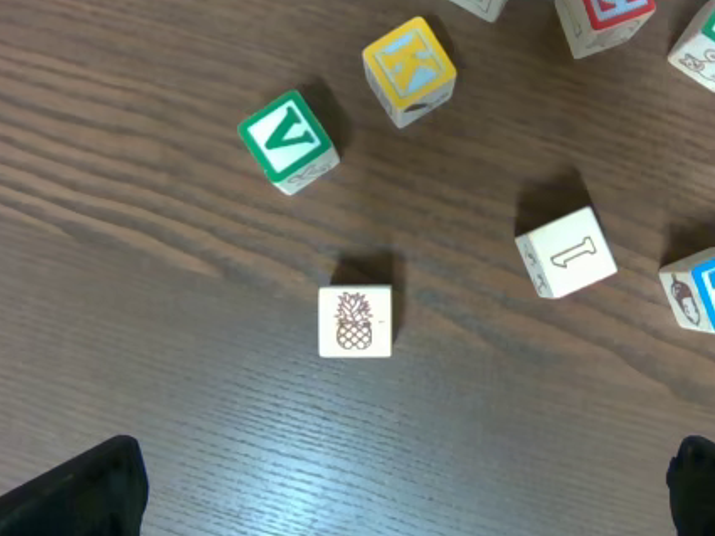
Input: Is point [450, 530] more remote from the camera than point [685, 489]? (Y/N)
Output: Y
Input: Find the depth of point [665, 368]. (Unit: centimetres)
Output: about 24.7 cm
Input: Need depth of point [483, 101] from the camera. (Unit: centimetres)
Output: about 25.7 cm
